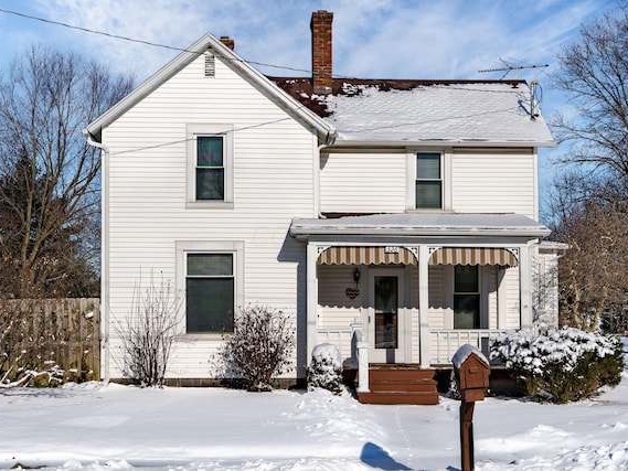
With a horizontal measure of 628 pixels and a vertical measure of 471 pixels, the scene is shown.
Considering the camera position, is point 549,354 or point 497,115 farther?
point 497,115

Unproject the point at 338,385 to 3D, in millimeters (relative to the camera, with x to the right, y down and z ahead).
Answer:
(460, 2844, 14059)

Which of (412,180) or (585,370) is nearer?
(585,370)

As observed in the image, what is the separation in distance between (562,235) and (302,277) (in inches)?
567

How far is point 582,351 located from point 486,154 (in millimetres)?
5577

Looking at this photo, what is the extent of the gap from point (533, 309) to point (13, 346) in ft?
39.0

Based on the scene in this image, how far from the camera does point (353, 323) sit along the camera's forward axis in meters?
16.2

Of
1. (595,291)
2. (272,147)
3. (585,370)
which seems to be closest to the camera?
(585,370)

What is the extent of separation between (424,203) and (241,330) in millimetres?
5296

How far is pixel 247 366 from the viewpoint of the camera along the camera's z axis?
580 inches

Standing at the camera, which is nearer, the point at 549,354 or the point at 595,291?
the point at 549,354

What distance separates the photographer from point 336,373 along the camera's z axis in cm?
1404

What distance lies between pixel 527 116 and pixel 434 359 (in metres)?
6.47

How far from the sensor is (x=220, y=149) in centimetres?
1579

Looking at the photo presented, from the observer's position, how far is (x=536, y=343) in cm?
1358

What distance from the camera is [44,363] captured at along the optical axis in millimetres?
13587

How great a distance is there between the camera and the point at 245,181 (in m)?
15.7

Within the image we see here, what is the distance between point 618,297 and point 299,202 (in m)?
14.2

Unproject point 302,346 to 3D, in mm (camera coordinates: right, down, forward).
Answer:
(-231, 2332, 15534)

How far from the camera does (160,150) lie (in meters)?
15.6

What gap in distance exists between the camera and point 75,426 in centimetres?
1086

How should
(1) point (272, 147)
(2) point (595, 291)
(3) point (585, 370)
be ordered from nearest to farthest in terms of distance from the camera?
(3) point (585, 370) → (1) point (272, 147) → (2) point (595, 291)

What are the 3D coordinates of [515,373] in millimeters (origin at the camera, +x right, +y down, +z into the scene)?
(3814, 2605, 13979)
